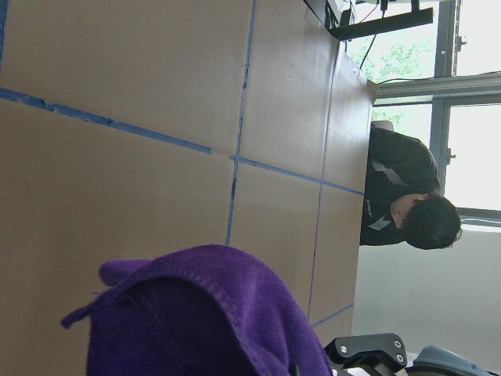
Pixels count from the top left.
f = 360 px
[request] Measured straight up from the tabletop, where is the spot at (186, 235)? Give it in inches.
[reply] The spot at (186, 235) is 0.0 inches above the tabletop.
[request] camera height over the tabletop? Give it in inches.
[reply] The lens's height over the tabletop is 15.5 inches.
